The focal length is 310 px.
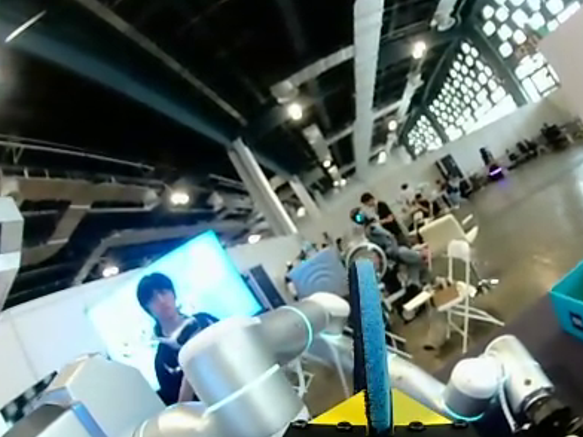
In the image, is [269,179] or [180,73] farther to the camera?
[269,179]

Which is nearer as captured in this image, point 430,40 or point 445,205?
point 430,40

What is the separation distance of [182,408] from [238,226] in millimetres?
7963

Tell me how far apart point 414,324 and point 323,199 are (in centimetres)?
534.5

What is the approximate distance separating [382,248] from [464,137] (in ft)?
18.147

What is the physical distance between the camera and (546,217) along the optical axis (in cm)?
333.1

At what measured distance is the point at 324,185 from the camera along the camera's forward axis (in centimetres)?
838.1

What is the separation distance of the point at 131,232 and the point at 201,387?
22.946ft

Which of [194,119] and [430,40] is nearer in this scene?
[194,119]

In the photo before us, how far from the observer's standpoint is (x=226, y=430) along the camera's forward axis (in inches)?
12.65

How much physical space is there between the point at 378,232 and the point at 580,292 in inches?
118.62

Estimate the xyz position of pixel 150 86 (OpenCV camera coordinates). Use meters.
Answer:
(-2.410, -2.176, 4.451)

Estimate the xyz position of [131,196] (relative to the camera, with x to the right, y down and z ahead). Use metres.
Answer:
(-3.468, -0.594, 6.106)

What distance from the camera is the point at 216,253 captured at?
2.051 m

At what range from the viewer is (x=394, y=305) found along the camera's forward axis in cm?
372.3

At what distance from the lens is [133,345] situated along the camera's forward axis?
62.86 inches

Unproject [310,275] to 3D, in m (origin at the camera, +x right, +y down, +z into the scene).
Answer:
(0.201, 0.627, 3.409)

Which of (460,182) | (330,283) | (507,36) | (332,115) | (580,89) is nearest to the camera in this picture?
(330,283)

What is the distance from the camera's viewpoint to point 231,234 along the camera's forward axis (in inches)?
314.22

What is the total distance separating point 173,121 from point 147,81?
1.153m

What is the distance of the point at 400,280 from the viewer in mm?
3806

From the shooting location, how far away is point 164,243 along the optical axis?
6959 mm

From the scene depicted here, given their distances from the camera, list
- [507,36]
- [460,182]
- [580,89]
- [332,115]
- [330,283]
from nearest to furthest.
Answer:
[330,283]
[580,89]
[507,36]
[460,182]
[332,115]
